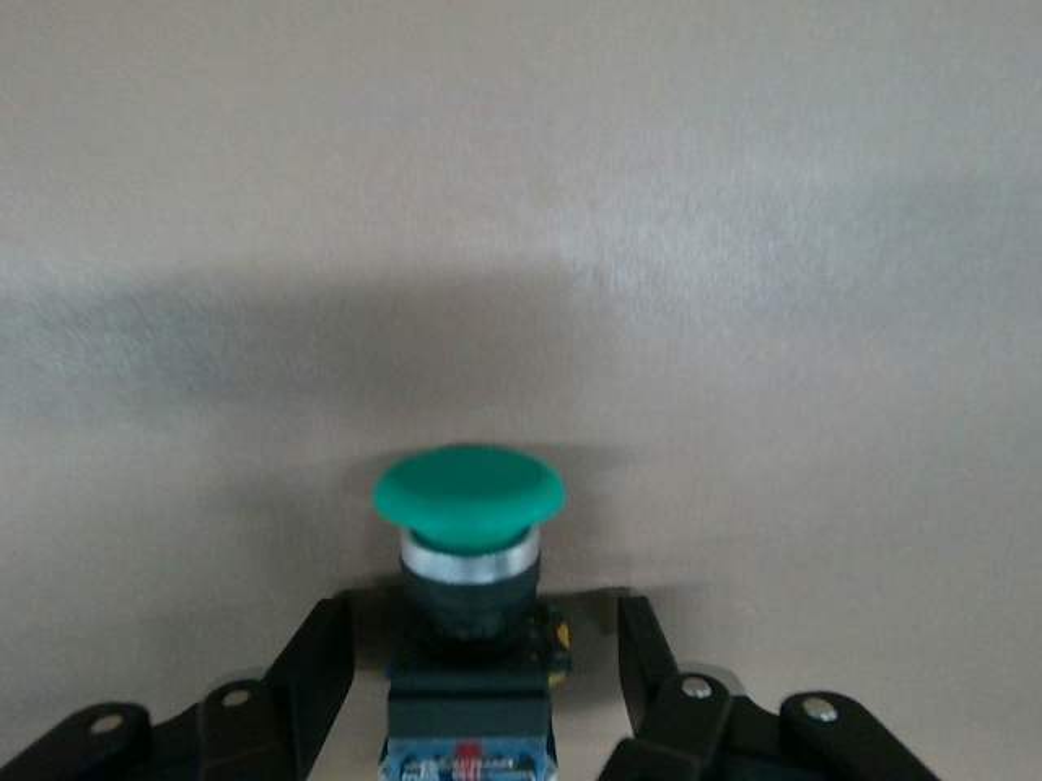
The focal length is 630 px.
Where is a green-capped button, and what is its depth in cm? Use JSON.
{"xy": [468, 500], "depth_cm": 12.7}
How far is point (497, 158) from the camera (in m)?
0.138
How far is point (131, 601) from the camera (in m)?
0.151
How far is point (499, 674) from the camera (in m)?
0.130
